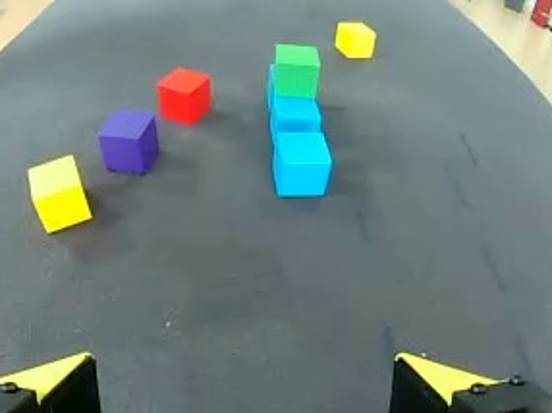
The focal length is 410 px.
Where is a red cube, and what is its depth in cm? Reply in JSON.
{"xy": [184, 91], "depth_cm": 28.2}
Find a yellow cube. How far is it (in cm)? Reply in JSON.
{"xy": [56, 188], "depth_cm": 21.0}
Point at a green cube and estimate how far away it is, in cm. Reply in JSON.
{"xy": [296, 78], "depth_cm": 27.0}
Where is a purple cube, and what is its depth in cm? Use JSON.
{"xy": [128, 134], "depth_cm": 24.4}
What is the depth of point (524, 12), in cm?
362.0
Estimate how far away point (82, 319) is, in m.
0.192
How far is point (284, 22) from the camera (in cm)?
45.8
